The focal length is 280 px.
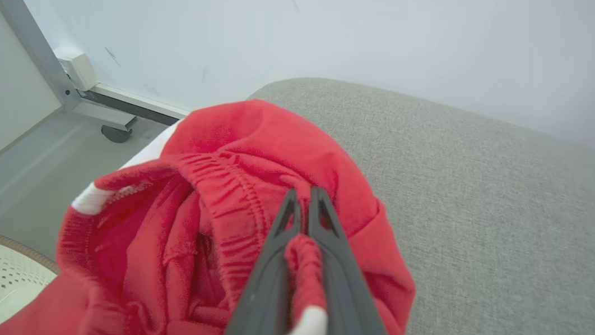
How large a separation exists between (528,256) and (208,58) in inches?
22.83

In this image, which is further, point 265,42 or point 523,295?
point 265,42

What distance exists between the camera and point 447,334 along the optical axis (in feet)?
0.40

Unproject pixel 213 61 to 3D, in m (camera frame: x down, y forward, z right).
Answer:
(-0.215, 0.557, -0.171)

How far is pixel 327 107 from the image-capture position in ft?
0.79

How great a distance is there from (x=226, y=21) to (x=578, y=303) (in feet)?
1.82

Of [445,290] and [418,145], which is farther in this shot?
[418,145]

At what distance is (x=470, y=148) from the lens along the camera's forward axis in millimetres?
210

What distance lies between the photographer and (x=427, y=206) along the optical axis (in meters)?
0.17

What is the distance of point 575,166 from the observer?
0.20m

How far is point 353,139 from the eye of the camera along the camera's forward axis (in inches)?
8.30

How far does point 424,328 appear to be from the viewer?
123 mm

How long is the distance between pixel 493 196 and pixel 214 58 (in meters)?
0.53

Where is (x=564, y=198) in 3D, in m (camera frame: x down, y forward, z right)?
(0.021, 0.177, 0.180)

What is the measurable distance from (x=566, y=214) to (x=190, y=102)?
687mm

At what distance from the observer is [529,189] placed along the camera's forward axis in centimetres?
18.0

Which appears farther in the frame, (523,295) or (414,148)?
(414,148)

